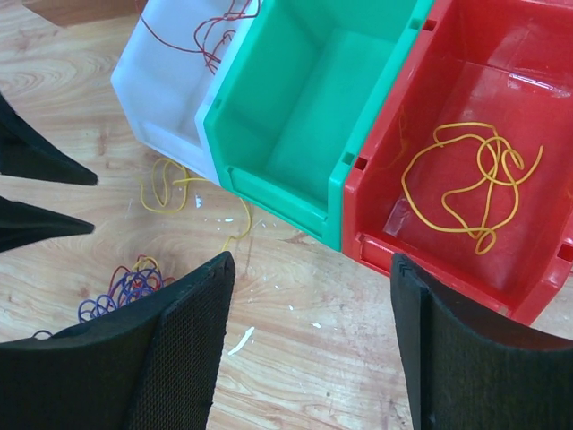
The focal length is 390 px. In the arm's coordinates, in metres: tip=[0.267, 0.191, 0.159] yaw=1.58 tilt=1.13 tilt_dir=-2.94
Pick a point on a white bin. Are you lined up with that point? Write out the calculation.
White bin: pixel (165, 82)
Going straight down, the gripper lands at: (398, 280)
Error right in the image: about -0.204 m
Error up in the image: about 0.186 m
Image right, in the arm's axes = (cos(yaw), sin(yaw)) = (cos(1.58), sin(1.58)) = (-0.009, 1.000)
Image up, in the arm's axes = (-sin(yaw), cos(yaw)) = (-1.000, -0.009)
Move = error right * image right + error up * image up = -0.204 * (-0.009, 1.000) + 0.186 * (-1.000, -0.009) = (-0.184, -0.206) m
Target = tip + move = (0.267, 0.191) + (-0.184, -0.206) = (0.083, -0.015) m
Length of the move = sqrt((-0.184)^2 + (-0.206)^2) = 0.276 m
Lined up (within 0.02 m)? 0.276 >= 0.02, so no
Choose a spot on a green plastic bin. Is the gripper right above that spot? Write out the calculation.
Green plastic bin: pixel (325, 48)
Going straight down, the gripper lands at: (398, 280)
Error right in the image: about -0.054 m
Error up in the image: about 0.201 m
Image right, in the arm's axes = (cos(yaw), sin(yaw)) = (cos(1.58), sin(1.58)) = (-0.009, 1.000)
Image up, in the arm's axes = (-sin(yaw), cos(yaw)) = (-1.000, -0.009)
Move = error right * image right + error up * image up = -0.054 * (-0.009, 1.000) + 0.201 * (-1.000, -0.009) = (-0.201, -0.056) m
Target = tip + move = (0.267, 0.191) + (-0.201, -0.056) = (0.066, 0.135) m
Length of the move = sqrt((-0.201)^2 + (-0.056)^2) = 0.209 m
Lined up (within 0.02 m)? 0.209 >= 0.02, so no
